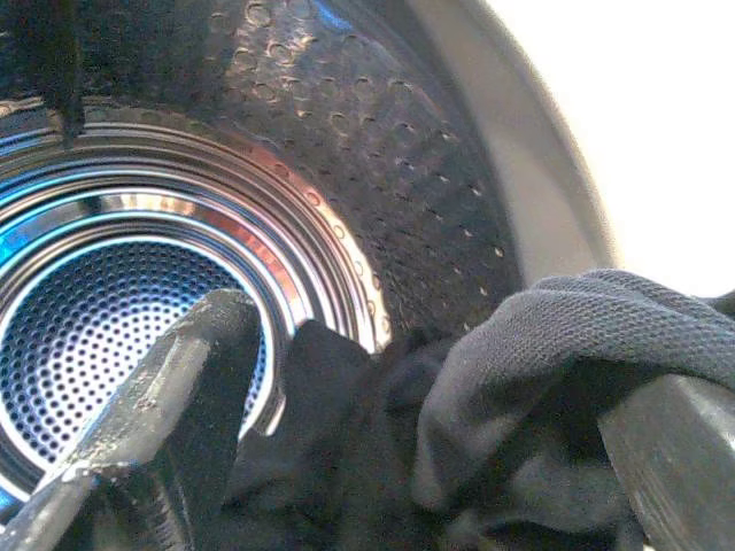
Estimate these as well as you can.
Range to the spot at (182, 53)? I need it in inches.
18.5
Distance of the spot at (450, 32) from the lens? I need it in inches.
9.7
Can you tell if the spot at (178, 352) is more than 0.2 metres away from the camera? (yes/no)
No
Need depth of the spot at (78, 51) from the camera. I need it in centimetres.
38.4
